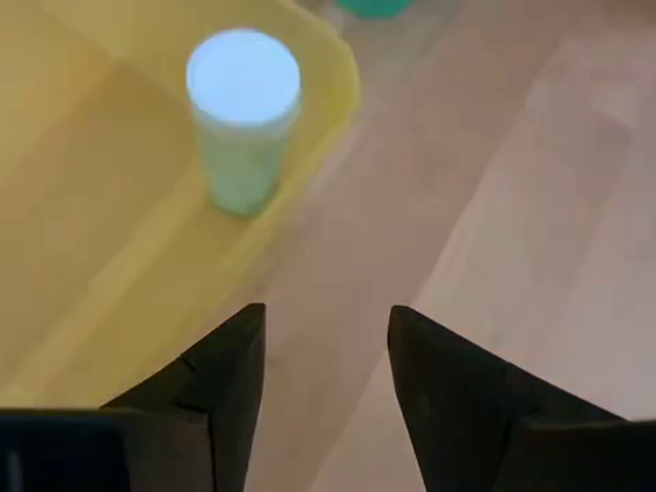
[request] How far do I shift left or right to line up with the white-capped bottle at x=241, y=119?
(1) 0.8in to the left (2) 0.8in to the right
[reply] (1) 0.8in to the left
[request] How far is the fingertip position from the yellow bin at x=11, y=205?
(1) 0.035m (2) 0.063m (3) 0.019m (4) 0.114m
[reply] (4) 0.114m
